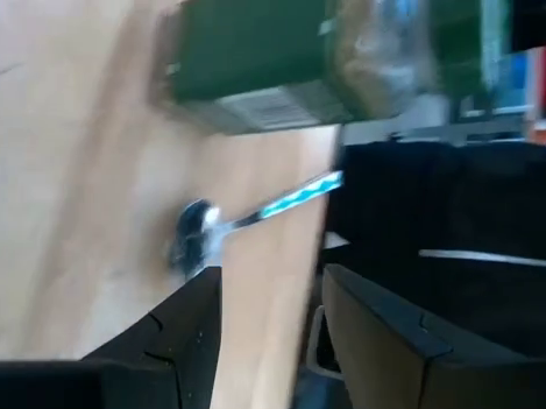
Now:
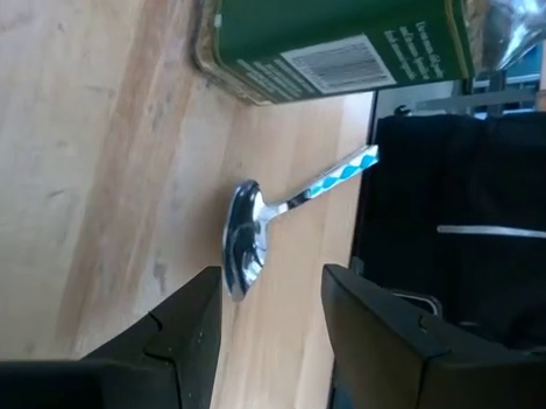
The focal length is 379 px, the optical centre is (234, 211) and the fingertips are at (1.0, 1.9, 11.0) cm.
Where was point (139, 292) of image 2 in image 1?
[97, 294]
